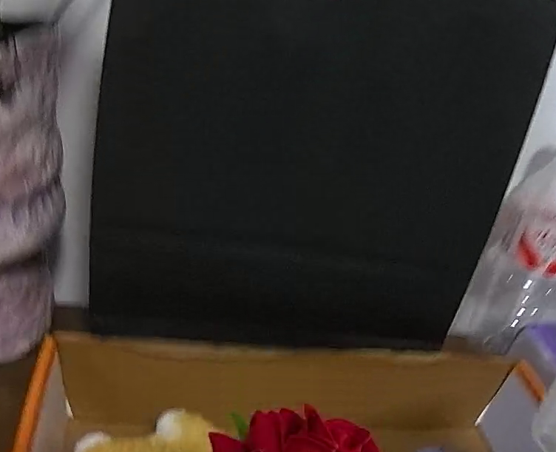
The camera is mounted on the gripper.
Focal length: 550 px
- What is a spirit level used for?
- It is used to check whether a surface is perfectly horizontal or vertical.
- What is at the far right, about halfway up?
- A clear plastic bottle
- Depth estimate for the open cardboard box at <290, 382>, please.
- around 34.8 centimeters
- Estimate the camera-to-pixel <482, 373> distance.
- around 37.1 centimeters
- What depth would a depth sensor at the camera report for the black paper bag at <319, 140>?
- around 31.4 centimeters
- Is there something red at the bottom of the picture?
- Yes, there is something red at the bottom.
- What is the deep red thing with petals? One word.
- Flower
